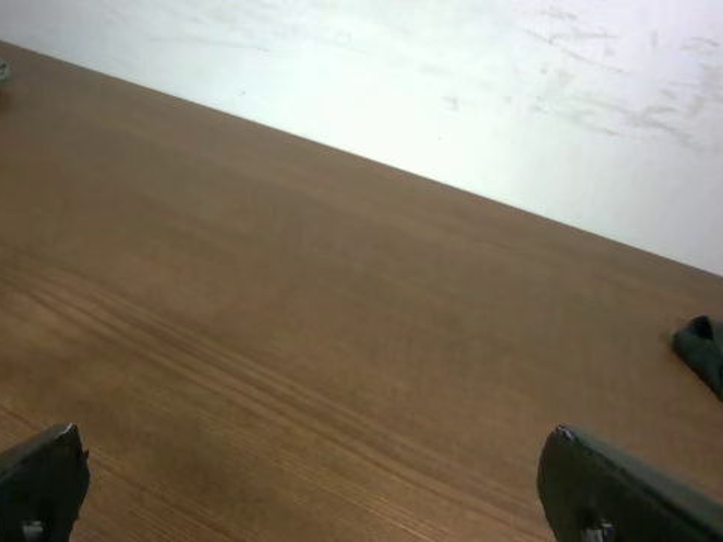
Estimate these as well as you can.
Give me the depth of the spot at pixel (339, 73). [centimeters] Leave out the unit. 59.3
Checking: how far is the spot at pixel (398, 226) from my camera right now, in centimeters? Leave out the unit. 51.0
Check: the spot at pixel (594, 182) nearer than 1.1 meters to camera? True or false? True.
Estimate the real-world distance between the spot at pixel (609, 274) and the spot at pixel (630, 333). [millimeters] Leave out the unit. 96
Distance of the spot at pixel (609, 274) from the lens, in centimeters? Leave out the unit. 52.7
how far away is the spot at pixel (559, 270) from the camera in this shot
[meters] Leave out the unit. 0.512
